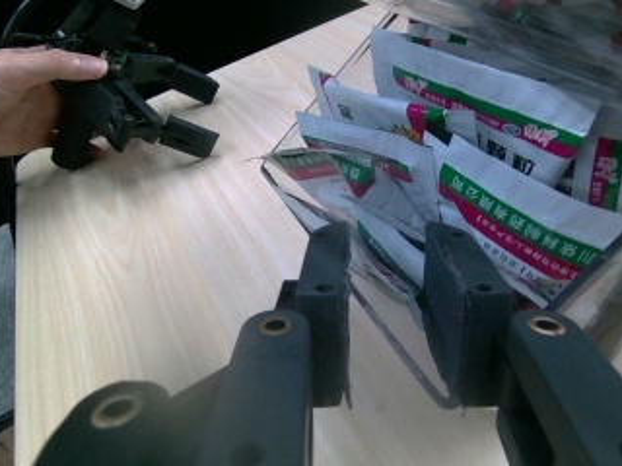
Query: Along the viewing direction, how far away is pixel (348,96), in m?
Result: 0.147 m
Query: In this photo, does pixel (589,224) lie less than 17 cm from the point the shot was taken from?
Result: yes
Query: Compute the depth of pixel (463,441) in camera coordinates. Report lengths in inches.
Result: 6.3 in
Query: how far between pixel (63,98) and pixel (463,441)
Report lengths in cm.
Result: 37.2 cm
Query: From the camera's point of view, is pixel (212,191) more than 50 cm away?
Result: no
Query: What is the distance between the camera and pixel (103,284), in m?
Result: 0.277 m
